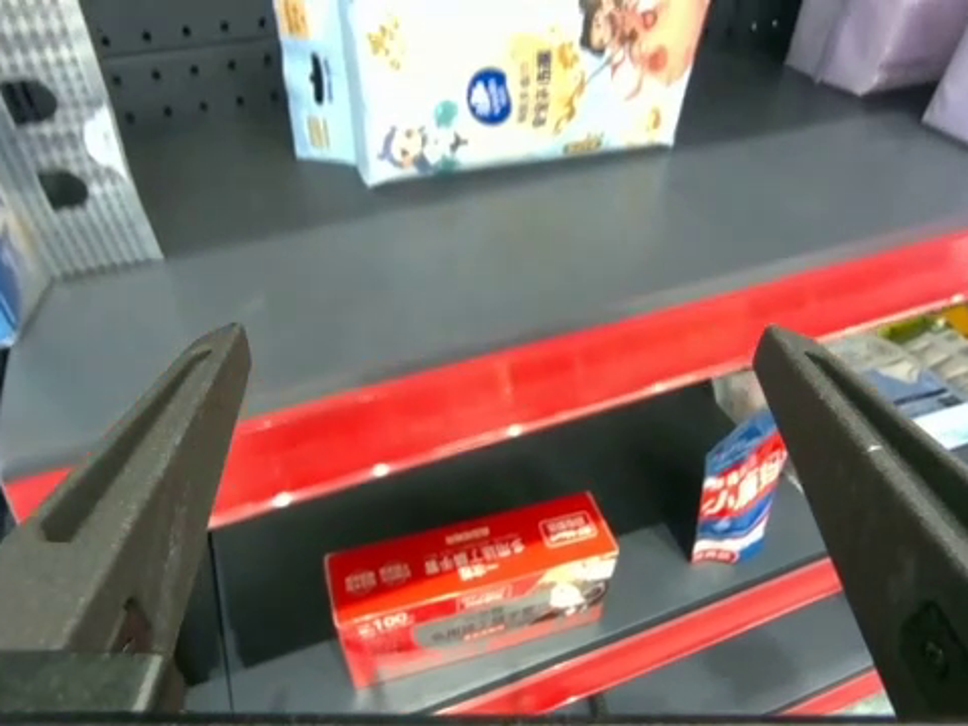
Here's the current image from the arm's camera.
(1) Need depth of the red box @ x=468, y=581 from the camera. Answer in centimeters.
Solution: The red box @ x=468, y=581 sits about 52.9 centimeters away.
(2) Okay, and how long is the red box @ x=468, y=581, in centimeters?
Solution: I make the red box @ x=468, y=581 about 23.6 centimeters.
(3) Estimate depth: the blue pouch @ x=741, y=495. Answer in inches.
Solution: About 24.4 inches.
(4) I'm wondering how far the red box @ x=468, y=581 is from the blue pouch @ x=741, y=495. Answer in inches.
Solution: 11.0 inches or so.
